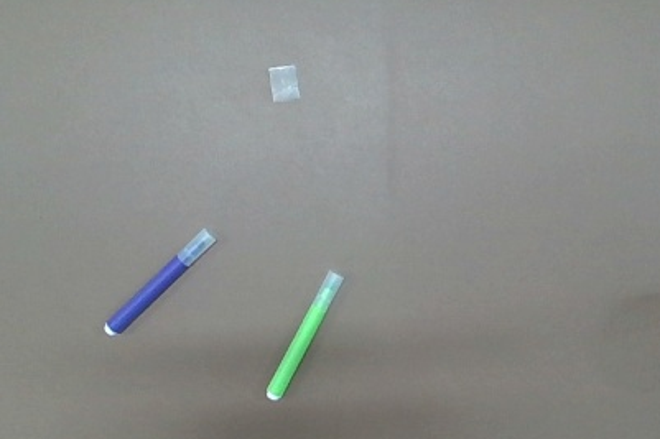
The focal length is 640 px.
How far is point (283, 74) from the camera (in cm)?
56.6
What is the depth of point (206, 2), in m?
0.56
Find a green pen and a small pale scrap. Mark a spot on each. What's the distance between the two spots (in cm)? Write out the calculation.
Green pen: pixel (305, 334), depth ≈ 58.2 cm
Small pale scrap: pixel (285, 84), depth ≈ 56.7 cm
Difference in the image plane ≈ 22.4 cm
Depth difference = 58.2 - 56.7 = 1.5 cm
Straight-line distance = √(difference in the image plane² + depth difference²) = √(22.4² + 1.5²) = 22.5 cm
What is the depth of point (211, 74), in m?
0.57
